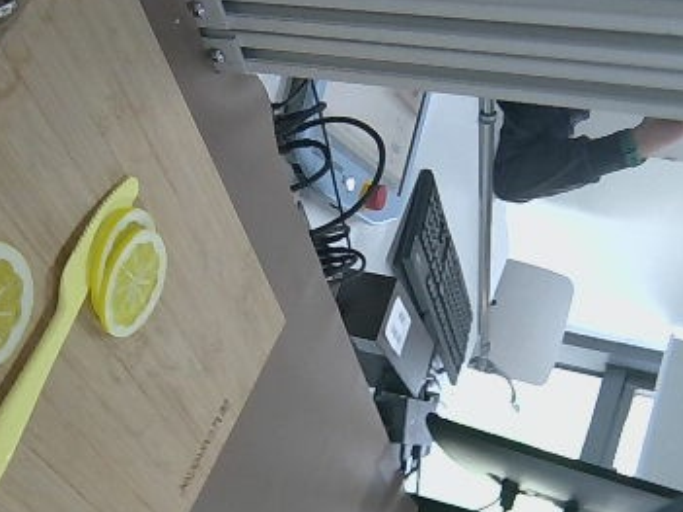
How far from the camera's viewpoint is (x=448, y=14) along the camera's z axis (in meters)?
0.44

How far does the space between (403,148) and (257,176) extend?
19.18 inches

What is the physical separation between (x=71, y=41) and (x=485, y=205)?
119.4cm

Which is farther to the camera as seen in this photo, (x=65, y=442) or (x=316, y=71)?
(x=316, y=71)

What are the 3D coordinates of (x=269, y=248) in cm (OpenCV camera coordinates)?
(-5.1, -0.5, 64.3)

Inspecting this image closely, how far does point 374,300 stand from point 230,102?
0.50m

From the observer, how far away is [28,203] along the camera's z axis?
1.300ft

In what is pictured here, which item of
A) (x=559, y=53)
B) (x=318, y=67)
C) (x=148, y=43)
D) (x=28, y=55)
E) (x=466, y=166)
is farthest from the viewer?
(x=466, y=166)

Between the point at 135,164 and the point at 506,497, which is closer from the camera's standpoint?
the point at 135,164

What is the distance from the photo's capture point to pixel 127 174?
0.46 metres

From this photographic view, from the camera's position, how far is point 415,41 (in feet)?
1.50

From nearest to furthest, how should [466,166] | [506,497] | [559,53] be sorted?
1. [559,53]
2. [506,497]
3. [466,166]

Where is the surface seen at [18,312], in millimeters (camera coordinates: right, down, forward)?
(-142, 25, 395)

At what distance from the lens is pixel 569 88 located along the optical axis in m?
0.44

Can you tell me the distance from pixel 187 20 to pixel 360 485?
0.59 metres

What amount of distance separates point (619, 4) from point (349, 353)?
489 millimetres

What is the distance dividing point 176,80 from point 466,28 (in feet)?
0.52

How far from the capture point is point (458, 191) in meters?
1.41

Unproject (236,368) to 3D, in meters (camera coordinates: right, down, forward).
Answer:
(-0.071, 0.076, 0.603)

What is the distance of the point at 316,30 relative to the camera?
18.72 inches

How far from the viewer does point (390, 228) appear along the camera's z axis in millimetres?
1147

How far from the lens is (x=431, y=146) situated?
1246 millimetres

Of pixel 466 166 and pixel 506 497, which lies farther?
pixel 466 166
